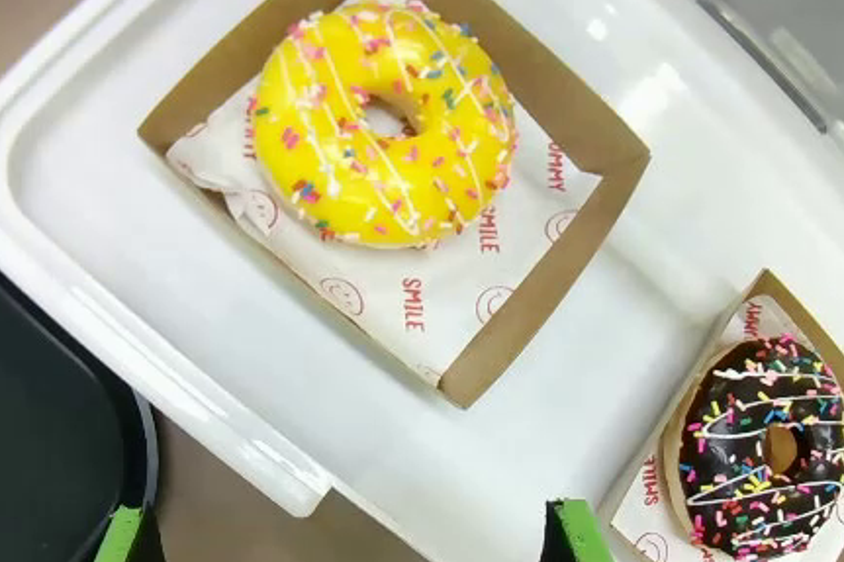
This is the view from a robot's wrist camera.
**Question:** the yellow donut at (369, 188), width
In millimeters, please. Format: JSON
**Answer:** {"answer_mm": 90}

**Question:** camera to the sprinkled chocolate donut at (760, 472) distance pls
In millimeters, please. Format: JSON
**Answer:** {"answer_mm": 244}

